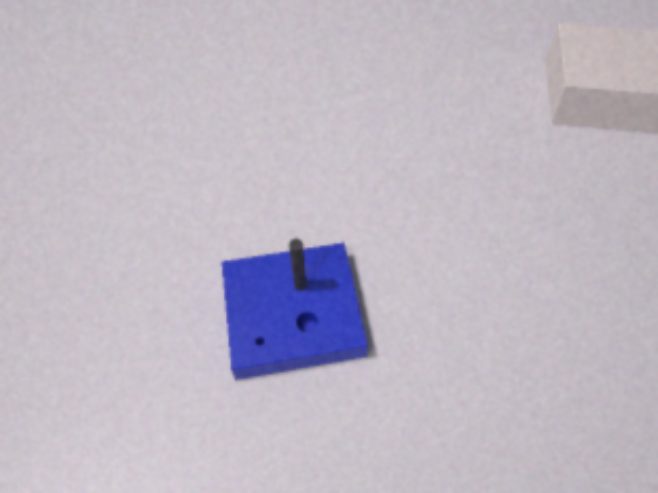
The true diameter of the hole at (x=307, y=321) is 10 mm.
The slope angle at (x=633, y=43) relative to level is 0 deg.
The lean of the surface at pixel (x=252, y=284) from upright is 90 deg.
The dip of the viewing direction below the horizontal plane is 57 deg.
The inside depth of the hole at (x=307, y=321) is 9 mm.
